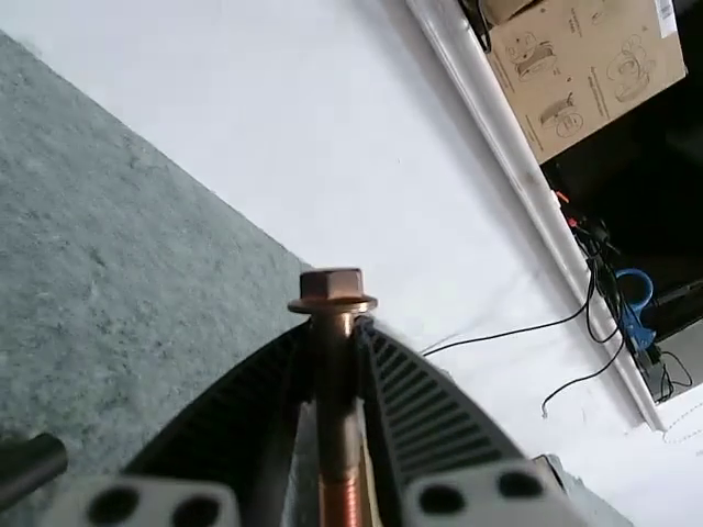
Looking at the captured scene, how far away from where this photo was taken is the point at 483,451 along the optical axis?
86 millimetres

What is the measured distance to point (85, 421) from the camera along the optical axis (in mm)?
216

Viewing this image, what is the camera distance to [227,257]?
1.343 feet

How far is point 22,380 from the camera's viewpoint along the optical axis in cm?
20.2

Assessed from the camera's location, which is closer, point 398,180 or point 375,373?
point 375,373

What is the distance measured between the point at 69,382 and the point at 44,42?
25.1 centimetres

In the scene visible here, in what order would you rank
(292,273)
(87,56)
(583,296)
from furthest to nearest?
1. (583,296)
2. (292,273)
3. (87,56)

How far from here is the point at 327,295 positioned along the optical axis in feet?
0.390

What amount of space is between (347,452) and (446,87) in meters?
0.405

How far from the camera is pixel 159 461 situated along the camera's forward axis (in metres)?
0.085

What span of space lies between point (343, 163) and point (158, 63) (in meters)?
0.180

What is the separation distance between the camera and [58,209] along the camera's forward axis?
0.278 metres

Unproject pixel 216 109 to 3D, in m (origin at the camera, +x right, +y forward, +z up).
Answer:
(-0.110, 0.406, 0.128)

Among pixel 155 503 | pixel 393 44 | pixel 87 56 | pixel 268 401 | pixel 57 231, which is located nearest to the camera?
pixel 155 503

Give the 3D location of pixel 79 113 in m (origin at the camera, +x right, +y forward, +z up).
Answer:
(-0.190, 0.348, 0.107)

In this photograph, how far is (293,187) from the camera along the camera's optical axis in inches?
18.82

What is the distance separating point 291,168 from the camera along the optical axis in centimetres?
46.4

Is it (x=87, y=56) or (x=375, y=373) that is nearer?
(x=375, y=373)

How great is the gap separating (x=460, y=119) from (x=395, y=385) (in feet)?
1.395

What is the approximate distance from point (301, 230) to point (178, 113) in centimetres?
16.8

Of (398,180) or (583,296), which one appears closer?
(398,180)

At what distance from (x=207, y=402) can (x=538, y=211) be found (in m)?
0.534

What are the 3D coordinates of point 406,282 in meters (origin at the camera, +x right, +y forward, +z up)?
(0.070, 0.619, -0.022)
